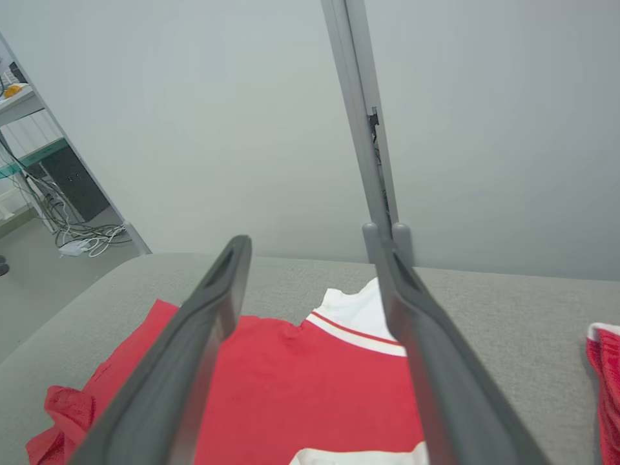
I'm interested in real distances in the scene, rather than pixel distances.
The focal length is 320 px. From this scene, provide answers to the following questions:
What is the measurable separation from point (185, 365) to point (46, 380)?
0.51 meters

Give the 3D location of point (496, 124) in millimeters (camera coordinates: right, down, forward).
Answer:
(307, -178, 507)

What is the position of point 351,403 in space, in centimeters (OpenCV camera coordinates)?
(3.7, 15.1, 27.9)

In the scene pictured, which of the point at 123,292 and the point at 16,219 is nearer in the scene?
the point at 123,292

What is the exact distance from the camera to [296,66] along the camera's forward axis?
0.59 m

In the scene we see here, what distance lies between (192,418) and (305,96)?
637 millimetres

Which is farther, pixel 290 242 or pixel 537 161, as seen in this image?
pixel 290 242

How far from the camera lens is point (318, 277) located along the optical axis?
45.6 centimetres

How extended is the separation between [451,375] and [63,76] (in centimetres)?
114.9

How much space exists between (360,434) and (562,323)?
0.716 ft

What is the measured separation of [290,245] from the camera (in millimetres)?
915

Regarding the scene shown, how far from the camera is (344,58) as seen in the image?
55.0cm

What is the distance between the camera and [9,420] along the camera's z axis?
37.8 centimetres

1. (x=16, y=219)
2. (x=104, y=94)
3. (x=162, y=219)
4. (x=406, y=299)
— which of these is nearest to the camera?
(x=406, y=299)

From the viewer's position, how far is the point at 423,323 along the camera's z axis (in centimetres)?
7.4

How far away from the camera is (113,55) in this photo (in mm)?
747

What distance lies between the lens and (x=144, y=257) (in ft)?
2.22

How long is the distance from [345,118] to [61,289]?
1725 millimetres

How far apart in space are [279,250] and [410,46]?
2.042 feet

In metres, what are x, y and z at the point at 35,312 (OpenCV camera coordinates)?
(-1.326, 0.385, 1.522)

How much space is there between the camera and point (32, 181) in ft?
5.91

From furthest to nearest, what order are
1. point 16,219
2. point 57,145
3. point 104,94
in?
point 16,219, point 57,145, point 104,94

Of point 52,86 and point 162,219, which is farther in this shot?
point 162,219
